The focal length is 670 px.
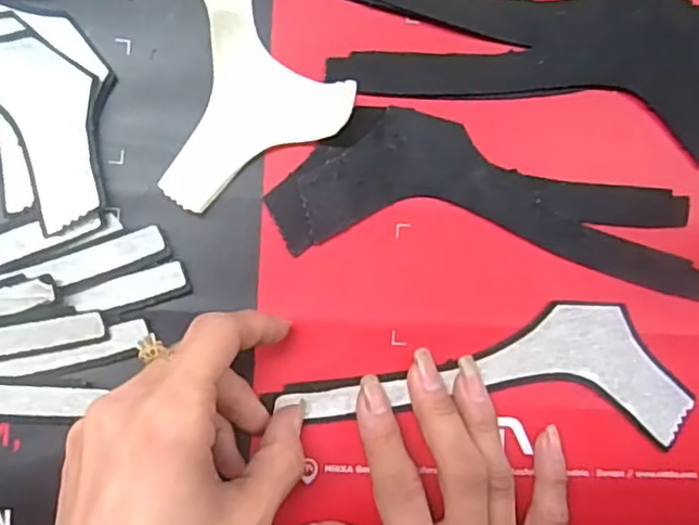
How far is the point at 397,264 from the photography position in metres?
0.295

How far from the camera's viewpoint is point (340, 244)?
0.951ft

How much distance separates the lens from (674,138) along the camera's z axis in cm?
31.9

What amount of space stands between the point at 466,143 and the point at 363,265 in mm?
71

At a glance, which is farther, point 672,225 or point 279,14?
point 672,225

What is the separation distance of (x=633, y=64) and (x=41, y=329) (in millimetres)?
283

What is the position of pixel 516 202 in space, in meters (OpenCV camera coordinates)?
(0.073, -0.027, 0.303)

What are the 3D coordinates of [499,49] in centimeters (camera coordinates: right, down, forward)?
(6.6, -9.5, 30.3)

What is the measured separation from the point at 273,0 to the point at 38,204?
130 millimetres

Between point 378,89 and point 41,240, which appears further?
point 378,89

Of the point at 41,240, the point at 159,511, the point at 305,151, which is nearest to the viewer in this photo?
the point at 159,511

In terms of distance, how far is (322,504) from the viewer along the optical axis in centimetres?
28.4

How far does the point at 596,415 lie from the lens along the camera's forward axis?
1.008ft

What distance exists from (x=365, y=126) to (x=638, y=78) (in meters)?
0.129

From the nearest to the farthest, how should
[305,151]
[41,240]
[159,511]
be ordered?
[159,511]
[41,240]
[305,151]

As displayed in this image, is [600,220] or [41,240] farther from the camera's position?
[600,220]

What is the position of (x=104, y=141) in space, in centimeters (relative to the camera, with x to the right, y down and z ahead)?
(-10.4, -5.1, 27.7)

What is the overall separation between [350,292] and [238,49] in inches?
4.48

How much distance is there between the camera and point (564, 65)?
30.8 centimetres

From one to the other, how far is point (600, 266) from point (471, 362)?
7.6cm

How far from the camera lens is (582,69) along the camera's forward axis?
31.1 centimetres

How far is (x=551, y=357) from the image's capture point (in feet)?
0.998

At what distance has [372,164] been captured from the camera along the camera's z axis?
0.292 meters
